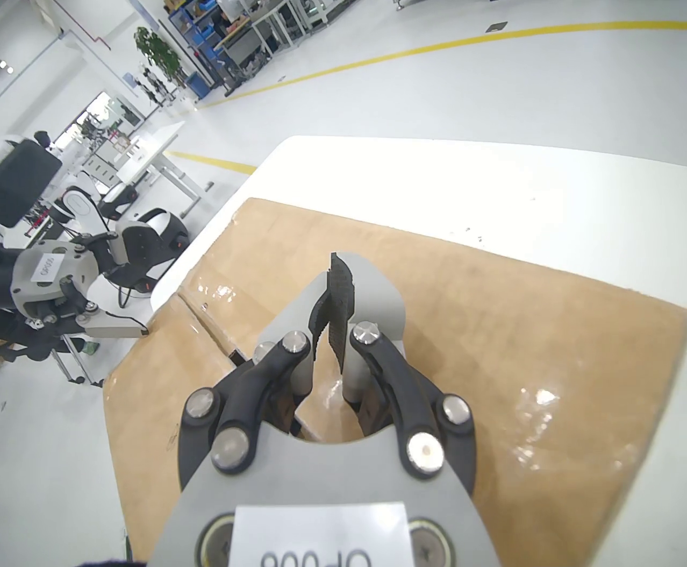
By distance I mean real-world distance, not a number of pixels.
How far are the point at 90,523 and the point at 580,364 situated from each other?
7.141 ft

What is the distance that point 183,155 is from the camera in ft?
11.49

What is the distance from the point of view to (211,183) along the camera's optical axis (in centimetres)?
241.4

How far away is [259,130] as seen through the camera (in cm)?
255.7

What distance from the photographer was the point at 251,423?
0.204 feet

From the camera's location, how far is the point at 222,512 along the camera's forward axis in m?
0.05

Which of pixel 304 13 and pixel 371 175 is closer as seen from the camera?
pixel 371 175

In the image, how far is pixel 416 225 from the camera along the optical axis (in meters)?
0.35

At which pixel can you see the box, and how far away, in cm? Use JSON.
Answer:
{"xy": [484, 333], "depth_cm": 10.1}

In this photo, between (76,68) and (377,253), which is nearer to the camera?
(377,253)

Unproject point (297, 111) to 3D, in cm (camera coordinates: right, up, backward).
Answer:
(-45.1, 164.7, -235.4)

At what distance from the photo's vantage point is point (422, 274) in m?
0.12

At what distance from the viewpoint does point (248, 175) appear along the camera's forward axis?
215.3cm

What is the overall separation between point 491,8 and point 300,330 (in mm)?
2772

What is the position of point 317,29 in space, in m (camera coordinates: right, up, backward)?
(-0.385, 3.760, -3.471)

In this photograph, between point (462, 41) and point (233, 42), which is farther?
point (233, 42)

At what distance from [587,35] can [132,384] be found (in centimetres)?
220.5

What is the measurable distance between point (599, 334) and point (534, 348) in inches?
0.83
